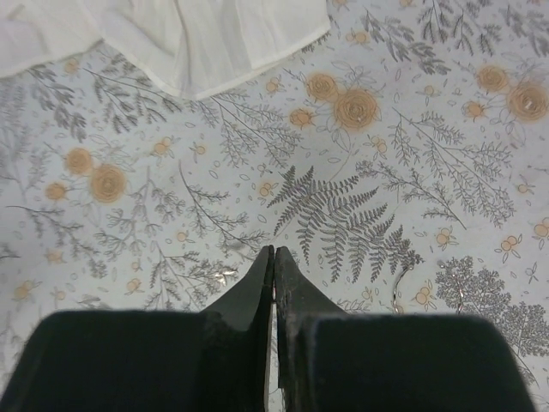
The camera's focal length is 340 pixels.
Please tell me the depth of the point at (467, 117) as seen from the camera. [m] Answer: roughly 0.333 metres
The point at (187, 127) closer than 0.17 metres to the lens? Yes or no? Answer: no
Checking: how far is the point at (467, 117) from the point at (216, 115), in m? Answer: roughly 0.253 metres
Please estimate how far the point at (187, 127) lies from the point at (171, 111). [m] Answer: roughly 0.025 metres
